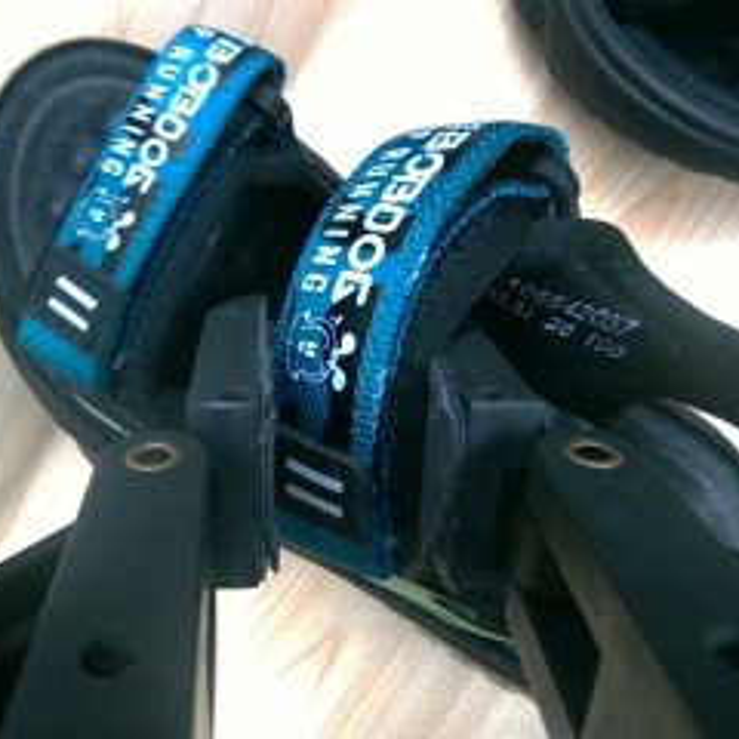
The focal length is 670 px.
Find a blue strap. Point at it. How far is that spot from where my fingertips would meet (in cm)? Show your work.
Where the fingertips would meet: pixel (316, 341), depth ≈ 10.8 cm
Blue strap: pixel (170, 143), depth ≈ 12.4 cm
Ahead = object depth - fingertip depth = 12.4 - 10.8 = 1.6 cm
Right of the fingertips ≈ -2.6 cm
Down from the fingertips ≈ -3.7 cm
Total distance = √(ahead² + right² + down²) = √(1.6² + (-2.6)² + (-3.7)²) = 4.8 cm
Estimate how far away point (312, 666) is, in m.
0.165
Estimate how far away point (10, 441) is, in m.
0.165
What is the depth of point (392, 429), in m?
0.096
